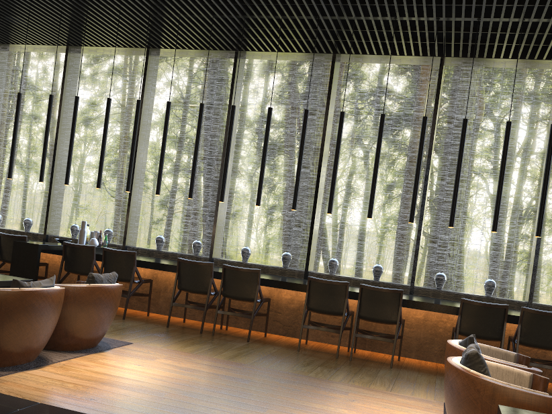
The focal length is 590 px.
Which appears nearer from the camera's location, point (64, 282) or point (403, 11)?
point (403, 11)

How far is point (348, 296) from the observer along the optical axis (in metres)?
6.40

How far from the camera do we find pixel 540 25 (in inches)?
294

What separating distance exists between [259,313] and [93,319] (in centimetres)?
242

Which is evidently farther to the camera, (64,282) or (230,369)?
(64,282)

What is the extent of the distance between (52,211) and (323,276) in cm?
473

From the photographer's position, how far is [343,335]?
7113 millimetres

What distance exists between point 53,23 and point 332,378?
6784mm

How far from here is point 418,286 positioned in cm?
815

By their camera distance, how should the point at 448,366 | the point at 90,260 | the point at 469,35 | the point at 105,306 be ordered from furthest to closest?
the point at 469,35, the point at 90,260, the point at 105,306, the point at 448,366

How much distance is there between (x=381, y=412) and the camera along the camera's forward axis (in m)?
4.30

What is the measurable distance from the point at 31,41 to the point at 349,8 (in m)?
5.51

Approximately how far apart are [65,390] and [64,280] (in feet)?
15.5

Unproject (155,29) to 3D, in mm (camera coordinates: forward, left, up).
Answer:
(8732, 1732, 2543)

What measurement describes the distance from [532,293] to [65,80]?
7.87 meters

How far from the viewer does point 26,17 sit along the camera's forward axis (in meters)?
8.82

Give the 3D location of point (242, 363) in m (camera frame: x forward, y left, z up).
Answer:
(5.39, 0.31, -1.44)

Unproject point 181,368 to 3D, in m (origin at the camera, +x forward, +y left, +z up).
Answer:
(4.89, 0.79, -1.35)

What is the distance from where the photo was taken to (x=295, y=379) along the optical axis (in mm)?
5017

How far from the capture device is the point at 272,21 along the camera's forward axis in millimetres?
7920

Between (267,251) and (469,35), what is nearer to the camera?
(469,35)

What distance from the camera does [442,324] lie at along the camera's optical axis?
6813 mm

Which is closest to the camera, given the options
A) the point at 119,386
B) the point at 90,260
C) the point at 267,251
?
the point at 119,386
